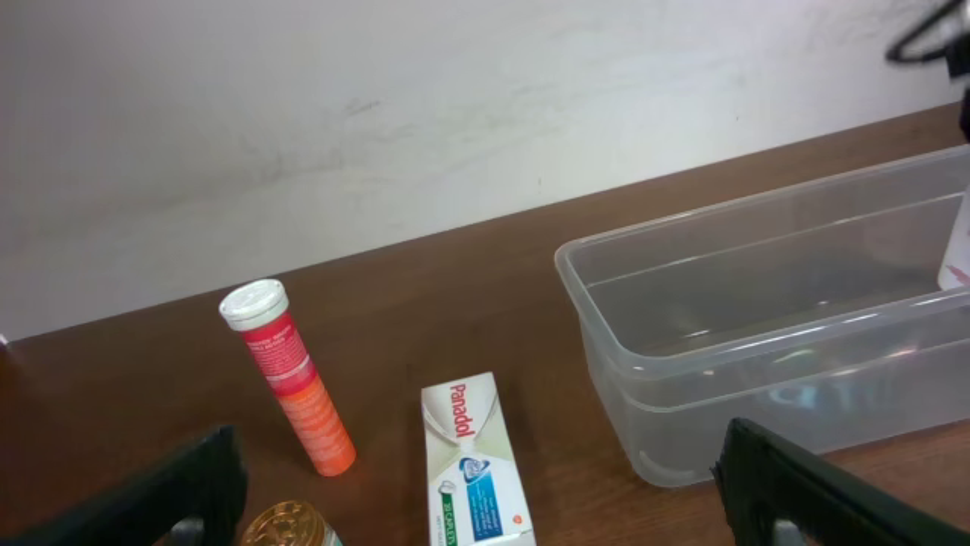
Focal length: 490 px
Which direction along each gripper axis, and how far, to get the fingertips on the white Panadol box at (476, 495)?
Left: 0.2 in / down: 5.7 in / forward: 4.3 in

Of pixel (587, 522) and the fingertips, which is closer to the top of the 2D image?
The fingertips

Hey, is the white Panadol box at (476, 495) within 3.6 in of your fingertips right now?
No

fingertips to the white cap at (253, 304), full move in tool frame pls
Left: 4.7 in / down: 2.1 in / forward: 5.9 in

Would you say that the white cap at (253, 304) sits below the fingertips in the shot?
No

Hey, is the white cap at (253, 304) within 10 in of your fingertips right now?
Yes

